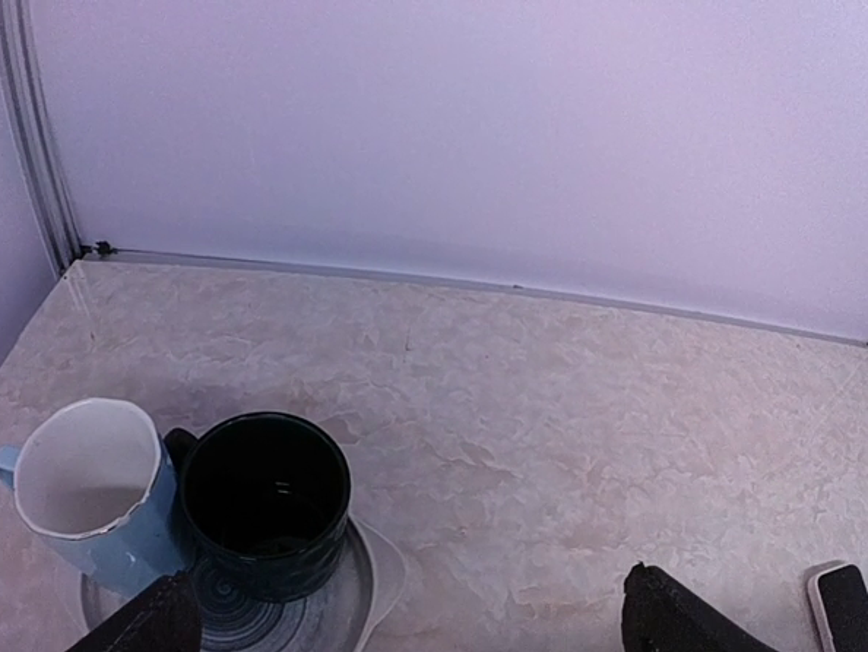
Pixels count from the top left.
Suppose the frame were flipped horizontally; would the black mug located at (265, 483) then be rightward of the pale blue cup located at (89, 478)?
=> No.
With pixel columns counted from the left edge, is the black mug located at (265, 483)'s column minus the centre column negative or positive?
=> Negative.
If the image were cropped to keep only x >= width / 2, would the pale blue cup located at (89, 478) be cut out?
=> Yes.
